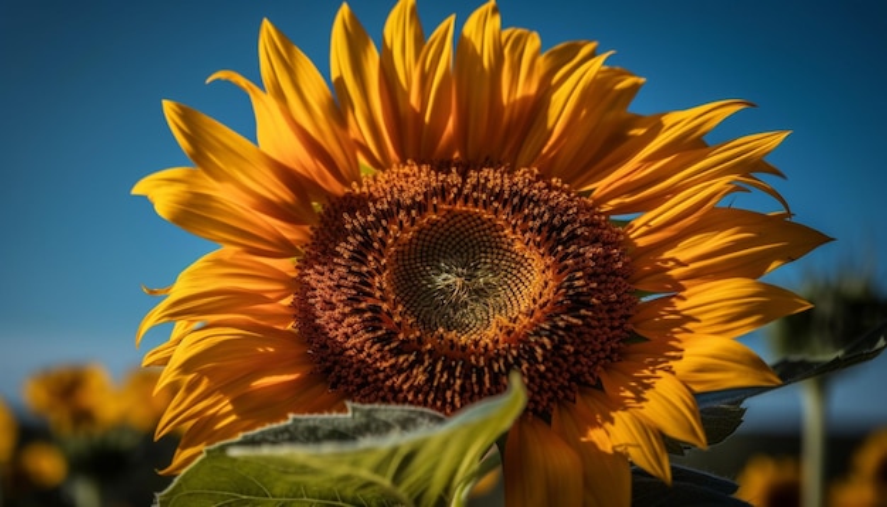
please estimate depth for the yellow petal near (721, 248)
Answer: 0.554 metres
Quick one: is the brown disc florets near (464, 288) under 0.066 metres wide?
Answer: no
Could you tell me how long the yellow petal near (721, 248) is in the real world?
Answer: 0.072 metres
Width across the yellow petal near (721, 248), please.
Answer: 0.026 metres
